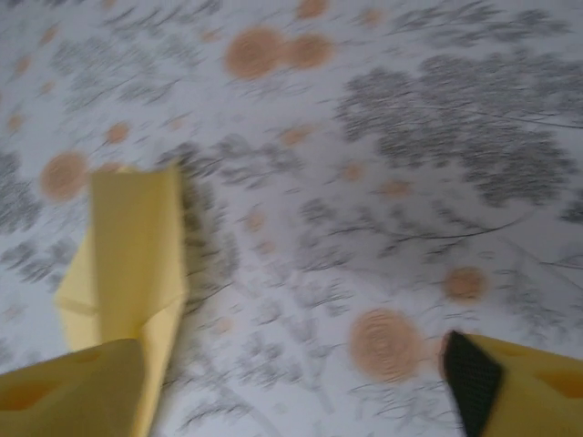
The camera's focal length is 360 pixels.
how far sideways is the paper @ x=124, y=289 from the tool tip Answer: left: 0.100m
The paper @ x=124, y=289 is how far from the camera? Answer: ~0.207m
